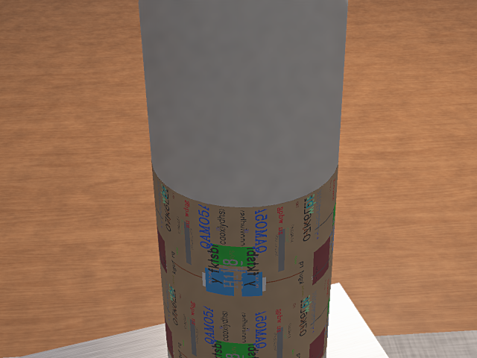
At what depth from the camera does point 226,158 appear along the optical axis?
34.0cm

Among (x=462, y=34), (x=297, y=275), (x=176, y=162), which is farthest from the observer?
(x=462, y=34)

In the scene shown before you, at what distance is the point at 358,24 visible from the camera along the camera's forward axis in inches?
119.64

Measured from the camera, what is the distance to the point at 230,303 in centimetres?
38.3

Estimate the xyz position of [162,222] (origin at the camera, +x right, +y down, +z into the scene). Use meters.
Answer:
(-0.035, 0.020, 0.385)

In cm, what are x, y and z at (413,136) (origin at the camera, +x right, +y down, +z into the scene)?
(49.8, -12.2, 235.2)

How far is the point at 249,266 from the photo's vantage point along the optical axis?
37.0cm

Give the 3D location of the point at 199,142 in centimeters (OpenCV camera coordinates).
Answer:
(-1.6, -1.5, 34.0)

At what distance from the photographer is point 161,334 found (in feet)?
1.67

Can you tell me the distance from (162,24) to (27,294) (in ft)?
5.15

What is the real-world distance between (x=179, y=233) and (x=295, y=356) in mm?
91

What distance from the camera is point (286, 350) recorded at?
0.40 metres

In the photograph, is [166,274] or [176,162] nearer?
[176,162]

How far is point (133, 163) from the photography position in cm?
224.8

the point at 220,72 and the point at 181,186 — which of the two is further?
the point at 181,186

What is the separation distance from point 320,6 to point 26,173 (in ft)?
6.52

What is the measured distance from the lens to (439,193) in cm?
210.7

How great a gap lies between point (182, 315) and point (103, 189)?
177.2 cm

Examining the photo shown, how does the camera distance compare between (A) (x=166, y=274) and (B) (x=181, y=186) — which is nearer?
(B) (x=181, y=186)

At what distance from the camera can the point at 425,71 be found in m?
2.71

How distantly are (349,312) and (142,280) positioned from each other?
4.420ft

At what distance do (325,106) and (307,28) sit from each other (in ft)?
0.13

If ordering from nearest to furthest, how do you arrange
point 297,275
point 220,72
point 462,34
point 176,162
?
point 220,72
point 176,162
point 297,275
point 462,34
